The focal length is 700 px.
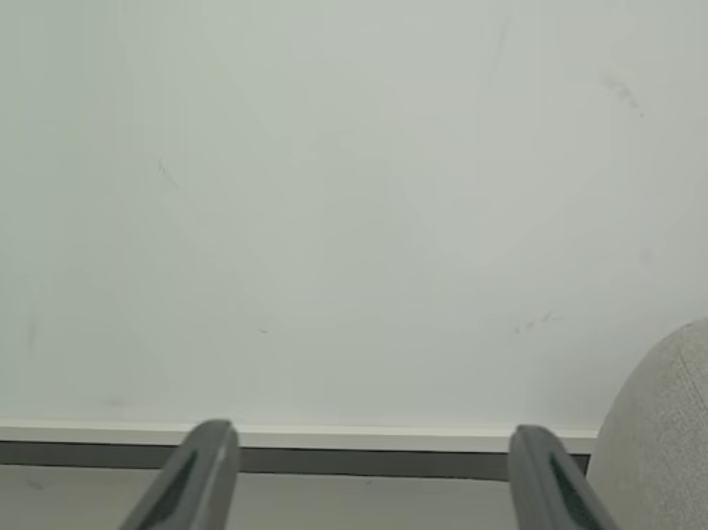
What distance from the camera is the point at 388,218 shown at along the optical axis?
0.69 metres

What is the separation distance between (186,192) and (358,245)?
17.6cm

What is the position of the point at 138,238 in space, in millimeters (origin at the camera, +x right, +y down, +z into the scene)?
(-223, -25, 740)

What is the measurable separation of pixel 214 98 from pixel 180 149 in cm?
6.0

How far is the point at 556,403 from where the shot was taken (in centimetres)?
73.4

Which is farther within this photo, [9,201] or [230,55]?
[9,201]

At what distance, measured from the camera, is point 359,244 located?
2.308 feet

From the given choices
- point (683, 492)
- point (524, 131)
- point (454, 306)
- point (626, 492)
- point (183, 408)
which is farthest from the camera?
point (183, 408)

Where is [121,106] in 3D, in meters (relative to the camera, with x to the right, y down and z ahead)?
(-0.218, -0.145, 0.692)

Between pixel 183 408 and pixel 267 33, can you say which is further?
pixel 183 408

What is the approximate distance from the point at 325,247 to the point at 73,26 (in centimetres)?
29.6

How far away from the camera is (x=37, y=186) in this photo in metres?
0.74

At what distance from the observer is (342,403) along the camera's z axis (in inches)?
30.59

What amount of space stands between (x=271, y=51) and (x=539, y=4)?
0.753 ft

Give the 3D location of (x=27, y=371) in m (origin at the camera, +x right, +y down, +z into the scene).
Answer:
(-0.391, 0.127, 0.828)

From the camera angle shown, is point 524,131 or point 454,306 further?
point 454,306

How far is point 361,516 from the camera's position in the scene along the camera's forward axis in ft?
2.46

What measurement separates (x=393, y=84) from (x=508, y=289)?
0.726ft

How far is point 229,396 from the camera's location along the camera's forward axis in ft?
2.61

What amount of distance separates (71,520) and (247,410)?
9.60 inches

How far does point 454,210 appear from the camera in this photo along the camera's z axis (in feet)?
2.21

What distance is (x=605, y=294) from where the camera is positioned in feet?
2.24

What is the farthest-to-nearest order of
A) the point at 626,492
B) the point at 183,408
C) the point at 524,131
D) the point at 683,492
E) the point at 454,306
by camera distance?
the point at 183,408 → the point at 454,306 → the point at 524,131 → the point at 626,492 → the point at 683,492
